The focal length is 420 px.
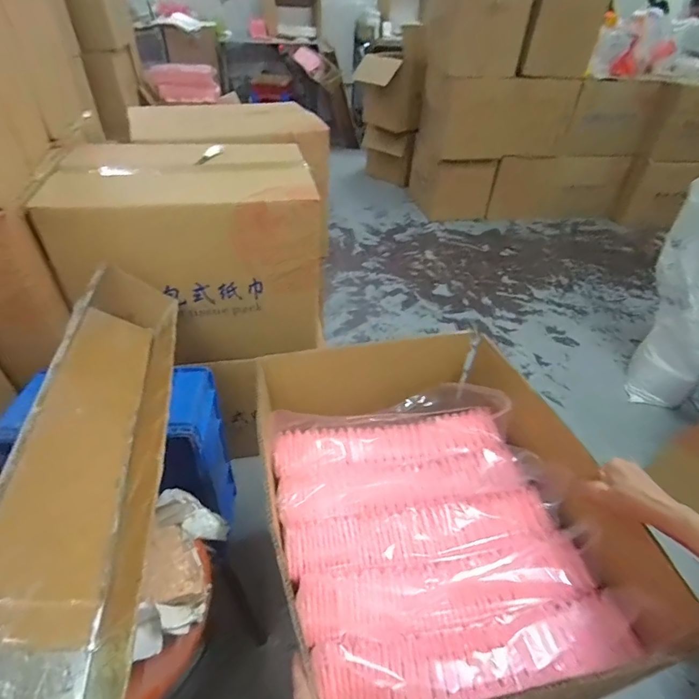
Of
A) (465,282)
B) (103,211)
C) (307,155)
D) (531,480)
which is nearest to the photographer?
(531,480)

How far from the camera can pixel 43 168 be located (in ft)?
2.639

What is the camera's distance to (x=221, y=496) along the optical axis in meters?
0.991

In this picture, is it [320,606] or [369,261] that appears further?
[369,261]

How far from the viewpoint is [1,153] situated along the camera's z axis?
68.3 cm

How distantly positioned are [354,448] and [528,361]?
1.096 m

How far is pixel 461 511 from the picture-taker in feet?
2.070

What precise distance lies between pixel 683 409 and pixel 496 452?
1120 mm

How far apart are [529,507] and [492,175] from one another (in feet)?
7.144

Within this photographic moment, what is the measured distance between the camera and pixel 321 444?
2.332ft

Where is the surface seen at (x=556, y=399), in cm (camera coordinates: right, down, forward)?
(71.8, 17.2, 145.9)

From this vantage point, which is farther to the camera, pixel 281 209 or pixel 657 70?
pixel 657 70

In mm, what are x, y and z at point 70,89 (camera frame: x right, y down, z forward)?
(-713, -664, 1075)

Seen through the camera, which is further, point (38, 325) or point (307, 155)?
point (307, 155)

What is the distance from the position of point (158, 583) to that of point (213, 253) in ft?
1.839

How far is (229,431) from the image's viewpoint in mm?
1084

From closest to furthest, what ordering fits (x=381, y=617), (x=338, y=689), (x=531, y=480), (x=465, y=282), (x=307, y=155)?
(x=338, y=689)
(x=381, y=617)
(x=531, y=480)
(x=307, y=155)
(x=465, y=282)

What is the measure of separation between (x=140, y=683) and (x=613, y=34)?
290.0cm

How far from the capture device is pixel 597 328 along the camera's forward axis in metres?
1.729

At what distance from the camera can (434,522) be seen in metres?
0.617

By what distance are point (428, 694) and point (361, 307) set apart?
147.6 cm

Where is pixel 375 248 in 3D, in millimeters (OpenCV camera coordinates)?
(134, -533, 2220)

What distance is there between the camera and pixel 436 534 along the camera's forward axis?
0.609m
